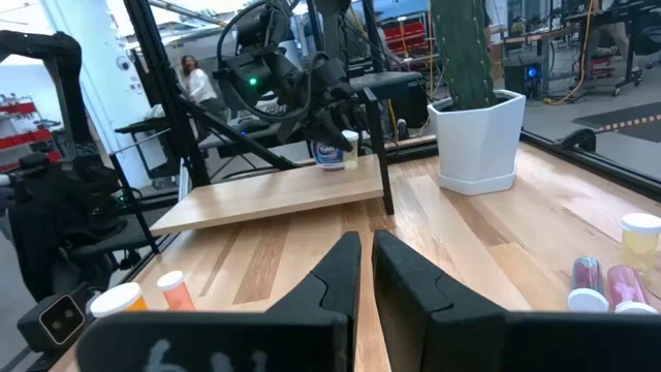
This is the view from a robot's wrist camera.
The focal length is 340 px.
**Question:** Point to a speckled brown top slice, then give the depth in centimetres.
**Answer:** I don't see the speckled brown top slice anywhere in the frame.

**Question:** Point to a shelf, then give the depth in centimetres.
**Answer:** (279, 196), 61 cm

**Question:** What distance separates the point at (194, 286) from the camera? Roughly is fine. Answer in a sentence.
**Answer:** The distance from the camera to the point at (194, 286) is 48 cm.

